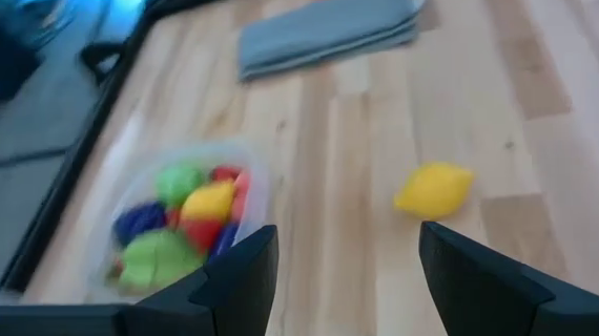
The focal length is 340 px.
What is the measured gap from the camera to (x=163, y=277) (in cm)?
29.6

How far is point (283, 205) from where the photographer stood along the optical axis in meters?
0.34

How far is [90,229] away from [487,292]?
1.500ft

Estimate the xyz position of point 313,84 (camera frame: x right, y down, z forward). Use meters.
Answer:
(0.018, -0.101, 0.418)

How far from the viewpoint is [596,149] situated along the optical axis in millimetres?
259

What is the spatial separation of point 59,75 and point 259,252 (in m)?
3.37

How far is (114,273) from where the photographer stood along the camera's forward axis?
1.052 feet

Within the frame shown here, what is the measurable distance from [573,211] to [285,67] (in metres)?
0.34

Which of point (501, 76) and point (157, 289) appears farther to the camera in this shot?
point (501, 76)

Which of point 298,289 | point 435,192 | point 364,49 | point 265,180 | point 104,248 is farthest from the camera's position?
point 364,49

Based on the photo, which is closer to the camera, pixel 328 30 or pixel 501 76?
pixel 501 76

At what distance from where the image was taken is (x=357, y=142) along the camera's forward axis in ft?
1.14

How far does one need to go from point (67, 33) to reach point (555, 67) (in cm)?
386.2

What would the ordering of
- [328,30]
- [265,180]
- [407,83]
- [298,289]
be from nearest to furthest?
[298,289] < [265,180] < [407,83] < [328,30]

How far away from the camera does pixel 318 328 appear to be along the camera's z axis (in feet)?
0.86

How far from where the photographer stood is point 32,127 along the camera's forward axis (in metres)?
2.45

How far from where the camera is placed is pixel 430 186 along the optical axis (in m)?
0.26

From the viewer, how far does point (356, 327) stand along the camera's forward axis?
254 mm

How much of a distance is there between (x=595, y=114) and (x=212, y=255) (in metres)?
0.35

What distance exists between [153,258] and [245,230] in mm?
93

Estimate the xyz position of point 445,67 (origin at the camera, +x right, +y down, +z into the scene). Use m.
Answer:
(0.156, -0.107, 0.359)

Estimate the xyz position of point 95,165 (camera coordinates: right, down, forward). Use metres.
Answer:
(-0.285, -0.003, 0.486)

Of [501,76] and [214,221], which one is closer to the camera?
[214,221]
